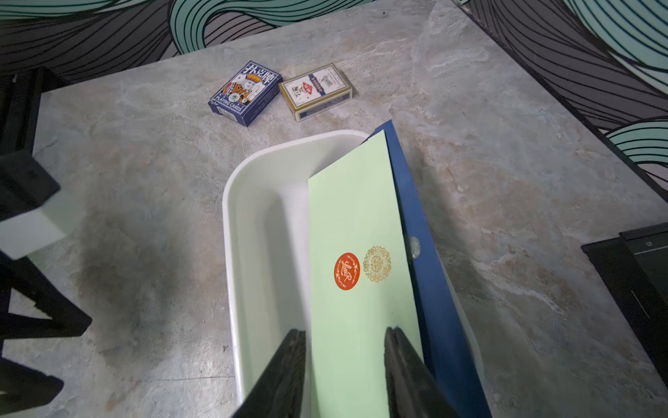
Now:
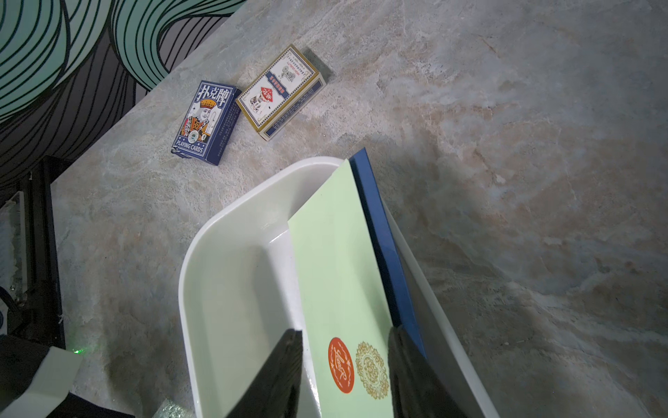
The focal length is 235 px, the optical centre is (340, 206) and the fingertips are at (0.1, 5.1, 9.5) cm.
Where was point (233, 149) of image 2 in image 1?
[264, 119]
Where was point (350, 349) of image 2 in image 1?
[360, 257]
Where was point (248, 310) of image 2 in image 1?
[257, 241]
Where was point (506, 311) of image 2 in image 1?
[454, 268]
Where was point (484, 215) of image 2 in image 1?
[448, 208]
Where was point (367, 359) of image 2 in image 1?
[375, 257]
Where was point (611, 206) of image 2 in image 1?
[518, 218]
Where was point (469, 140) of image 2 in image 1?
[444, 161]
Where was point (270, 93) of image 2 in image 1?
[310, 88]
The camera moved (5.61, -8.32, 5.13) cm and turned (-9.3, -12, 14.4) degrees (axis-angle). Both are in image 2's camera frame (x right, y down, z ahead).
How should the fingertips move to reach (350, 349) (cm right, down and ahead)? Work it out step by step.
Match in image 1: (360, 257)
Lens distortion: small
Without the rotation = (360, 257) rotated by (9.3, 12, -14.4) degrees = (418, 207)
Disparity in y = 207 - 349 = -142 px
Pixels from centre = 207 - 206 = 1 px
Depth = (focal length * move down - pixels from centre * move ahead) / disparity = (235 * (-8.32) - 1 * 5.13) / (-142) = (-1955.2 - 5.13) / (-142) = -1960.33 / (-142) = 13.8 cm
Right of the camera ≈ 0.6 cm
Down from the camera ≈ 7.8 cm
Offset = (right, down, depth) - fingertips = (0.6, 7.8, 13.8) - (0.1, 5.1, 9.5) = (0.5, 2.7, 4.3) cm
Would closing now pinch that exact spot? no
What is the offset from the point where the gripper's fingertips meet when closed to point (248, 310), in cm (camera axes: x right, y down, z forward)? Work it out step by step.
Match in image 1: (257, 241)
Lens distortion: small
Without the rotation = (257, 241) rotated by (9.3, 12, -14.4) degrees = (316, 214)
Disparity in y = 214 - 310 = -96 px
Pixels from centre = 214 - 206 = 8 px
Depth = (focal length * move down - pixels from centre * move ahead) / disparity = (235 * (-8.32) - 8 * 5.13) / (-96) = (-1955.2 - 41.04) / (-96) = -1996.24 / (-96) = 20.8 cm
Right of the camera ≈ -8.2 cm
Down from the camera ≈ 8.6 cm
Offset = (right, down, depth) - fingertips = (-8.2, 8.6, 20.8) - (0.1, 5.1, 9.5) = (-8.3, 3.5, 11.3) cm
Would closing now pinch that exact spot? no
